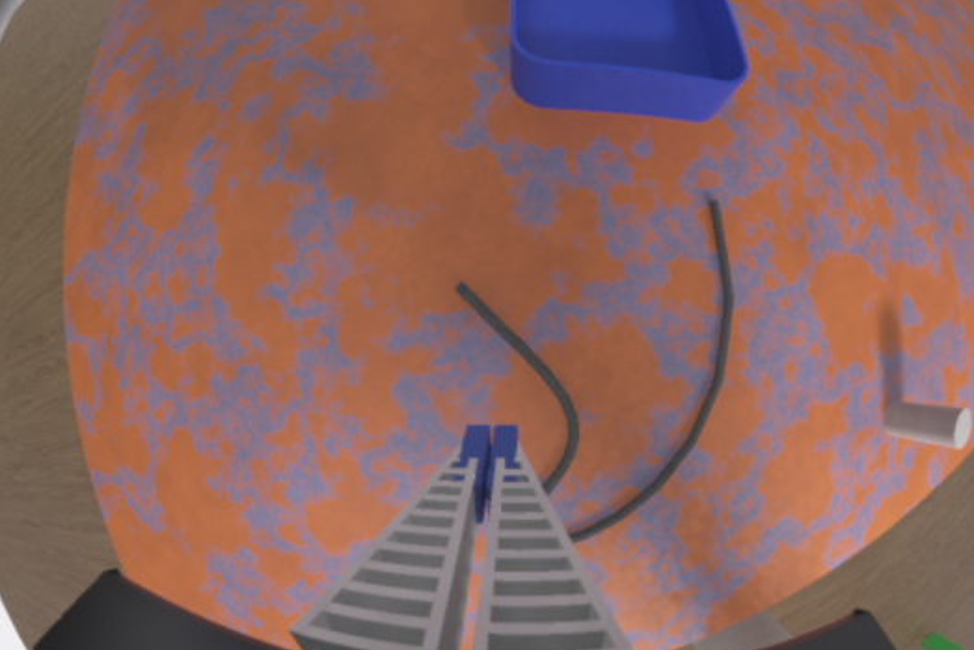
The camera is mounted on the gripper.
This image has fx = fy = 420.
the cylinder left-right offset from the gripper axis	right 269 millimeters
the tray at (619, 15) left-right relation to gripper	right
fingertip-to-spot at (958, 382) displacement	right 387 millimeters / down 48 millimeters / forward 85 millimeters
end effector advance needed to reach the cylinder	38 millimeters
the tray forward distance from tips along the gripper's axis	158 millimeters
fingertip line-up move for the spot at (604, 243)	right 52 millimeters / up 51 millimeters
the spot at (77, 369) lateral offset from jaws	left 356 millimeters
